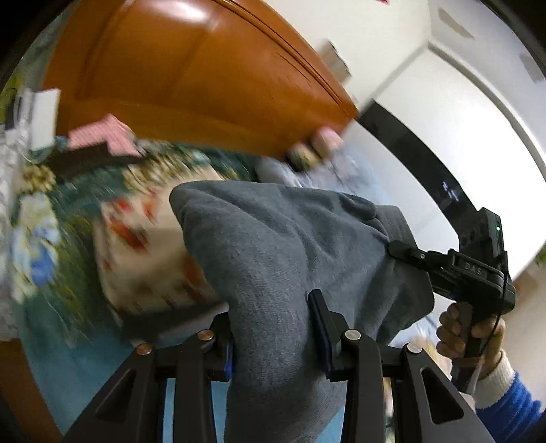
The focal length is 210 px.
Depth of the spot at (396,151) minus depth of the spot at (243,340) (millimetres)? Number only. 1368
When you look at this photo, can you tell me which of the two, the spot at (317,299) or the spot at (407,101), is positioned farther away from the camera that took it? spot at (407,101)
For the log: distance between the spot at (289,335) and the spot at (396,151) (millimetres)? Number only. 1860
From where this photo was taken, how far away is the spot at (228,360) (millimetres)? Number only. 62
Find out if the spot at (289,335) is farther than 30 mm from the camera yep
